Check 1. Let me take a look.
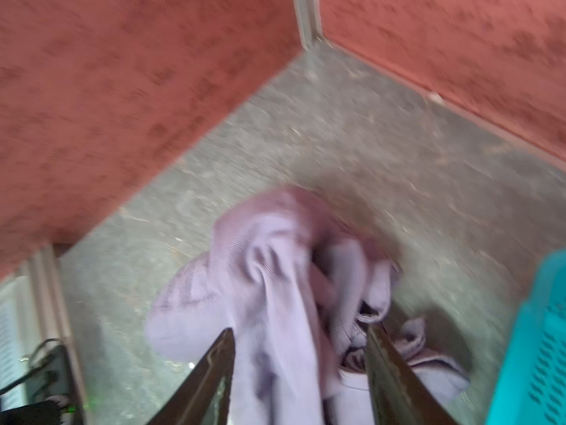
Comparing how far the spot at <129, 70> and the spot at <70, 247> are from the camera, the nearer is the spot at <129, 70>.
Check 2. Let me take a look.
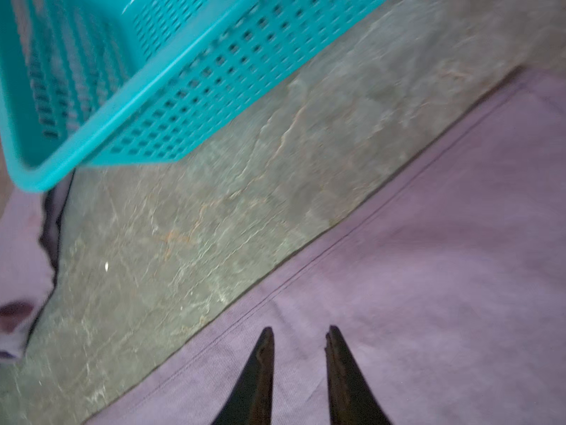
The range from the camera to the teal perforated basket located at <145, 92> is 12.4 centimeters.
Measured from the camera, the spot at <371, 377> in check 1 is 8.6 centimeters away.
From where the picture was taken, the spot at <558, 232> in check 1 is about 27.7 centimeters away.
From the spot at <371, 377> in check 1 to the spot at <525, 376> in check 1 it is 22.3 centimeters.
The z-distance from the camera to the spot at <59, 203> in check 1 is 50.3 centimeters.
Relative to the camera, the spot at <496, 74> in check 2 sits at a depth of 14.8 centimeters.
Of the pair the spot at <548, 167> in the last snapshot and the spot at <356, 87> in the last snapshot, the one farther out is the spot at <356, 87> in the last snapshot.
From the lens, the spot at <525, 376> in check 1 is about 19.6 centimeters away.
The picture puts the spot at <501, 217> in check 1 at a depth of 30.1 centimeters.
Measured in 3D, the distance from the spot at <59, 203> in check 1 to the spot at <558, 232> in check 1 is 82.1 centimeters.
